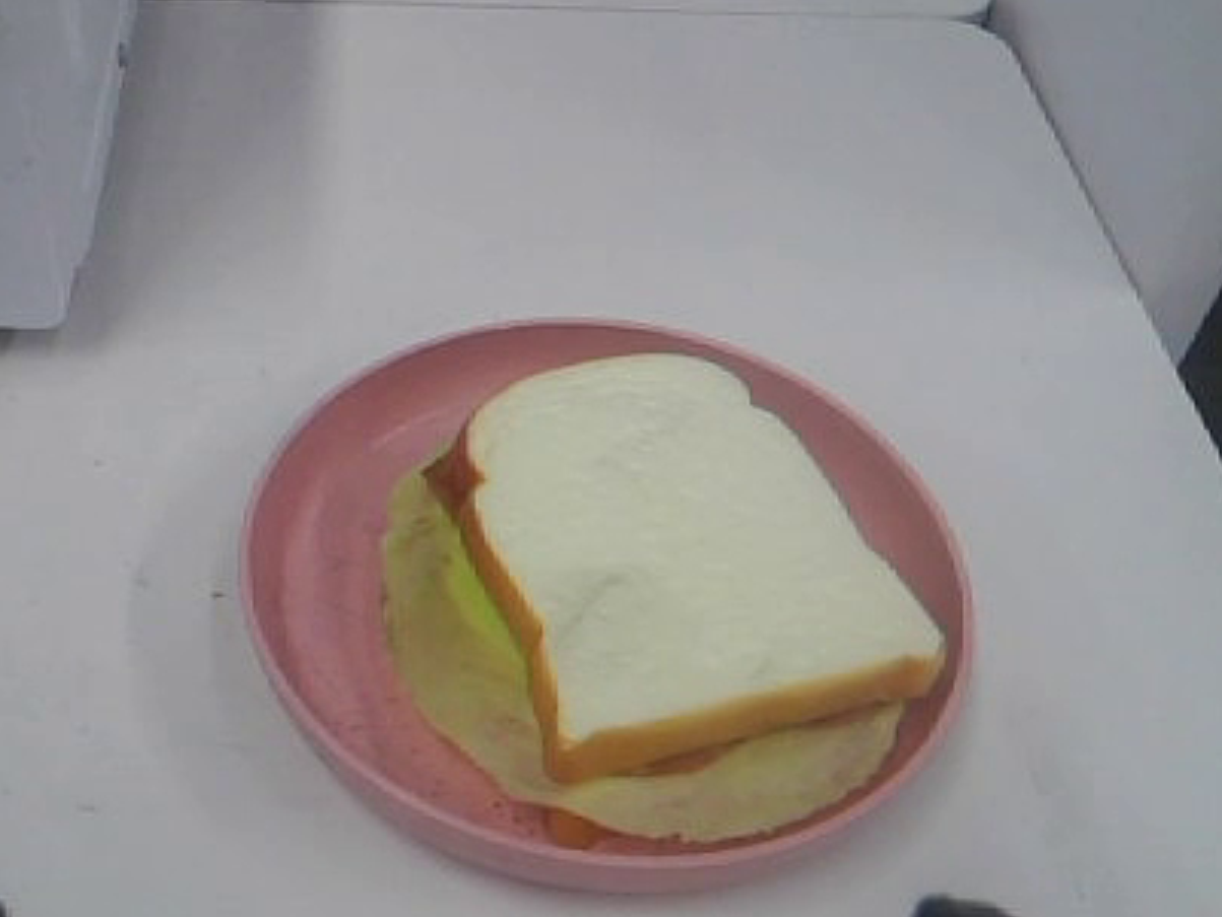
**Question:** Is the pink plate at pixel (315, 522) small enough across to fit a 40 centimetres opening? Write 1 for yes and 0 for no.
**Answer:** 1

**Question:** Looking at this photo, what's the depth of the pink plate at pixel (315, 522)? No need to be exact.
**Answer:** The pink plate at pixel (315, 522) sits about 0.47 metres away.

